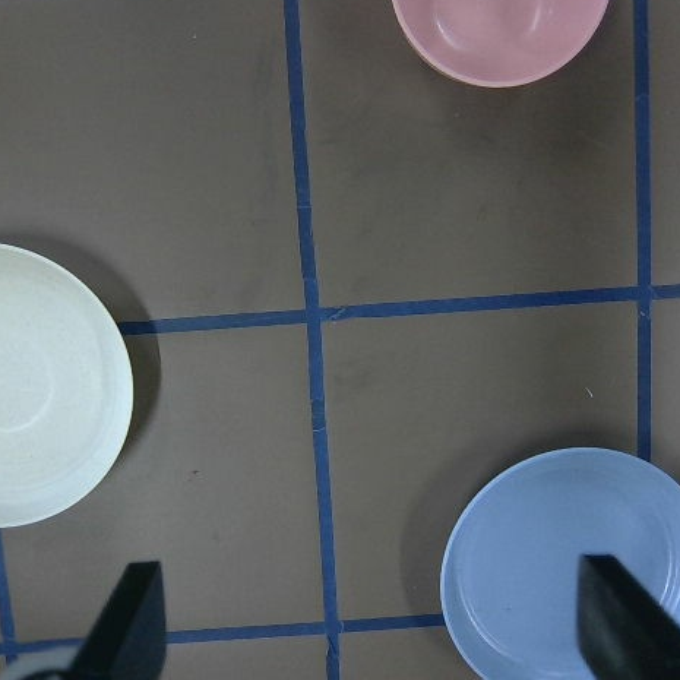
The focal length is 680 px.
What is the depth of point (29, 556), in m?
0.506
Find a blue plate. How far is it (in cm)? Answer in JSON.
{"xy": [568, 503], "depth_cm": 50.3}
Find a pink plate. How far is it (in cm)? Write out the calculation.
Pixel: (496, 32)
Opposite edges: (404, 32), (594, 32)
Size in the image = 594 - 404 = 190 px
Physical size: about 11.6 cm
Distance from the camera = focal length * physical size / size in the image = 680 * 11.6 / 190 = 41.5 cm
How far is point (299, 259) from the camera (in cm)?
48.2
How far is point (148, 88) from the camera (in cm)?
46.6
